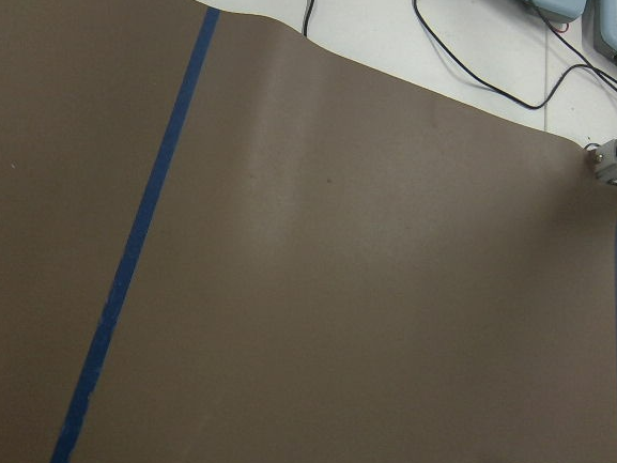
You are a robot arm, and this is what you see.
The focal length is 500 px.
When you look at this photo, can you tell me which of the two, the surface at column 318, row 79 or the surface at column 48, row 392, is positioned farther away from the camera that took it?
The surface at column 318, row 79
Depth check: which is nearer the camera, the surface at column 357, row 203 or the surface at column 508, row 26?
The surface at column 357, row 203
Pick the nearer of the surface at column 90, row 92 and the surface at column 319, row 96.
The surface at column 90, row 92
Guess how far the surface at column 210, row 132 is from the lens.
361 mm
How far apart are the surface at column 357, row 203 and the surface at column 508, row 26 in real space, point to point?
431 mm
